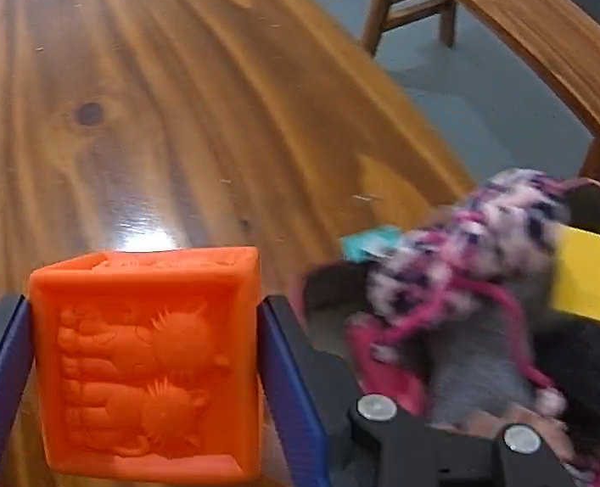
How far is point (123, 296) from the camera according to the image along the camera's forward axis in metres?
0.11

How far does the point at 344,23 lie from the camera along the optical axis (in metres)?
1.54

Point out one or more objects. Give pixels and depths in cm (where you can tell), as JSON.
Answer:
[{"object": "wooden bench", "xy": [535, 37], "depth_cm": 82.1}, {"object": "yellow block", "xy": [591, 279]}, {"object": "orange embossed cube", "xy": [149, 364], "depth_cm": 10.8}]

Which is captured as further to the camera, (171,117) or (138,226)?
(171,117)

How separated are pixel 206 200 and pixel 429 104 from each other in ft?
3.86

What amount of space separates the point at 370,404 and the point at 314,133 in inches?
10.72

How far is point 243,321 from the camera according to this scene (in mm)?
111

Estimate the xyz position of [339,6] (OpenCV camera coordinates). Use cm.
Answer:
(16.2, -75.9, 159.3)

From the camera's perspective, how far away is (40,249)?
303mm

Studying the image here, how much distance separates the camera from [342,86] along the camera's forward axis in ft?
1.19

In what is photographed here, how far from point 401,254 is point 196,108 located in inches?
8.36

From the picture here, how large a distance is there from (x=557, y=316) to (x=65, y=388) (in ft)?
0.68

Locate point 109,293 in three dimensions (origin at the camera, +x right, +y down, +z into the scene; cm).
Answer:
(-4.0, 1.1, 10.7)

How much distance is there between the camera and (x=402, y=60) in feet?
4.76

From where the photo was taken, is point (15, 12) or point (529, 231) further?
point (15, 12)

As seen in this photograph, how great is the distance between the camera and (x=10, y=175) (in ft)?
1.11

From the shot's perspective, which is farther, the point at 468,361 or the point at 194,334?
the point at 468,361

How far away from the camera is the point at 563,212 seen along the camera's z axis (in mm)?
198
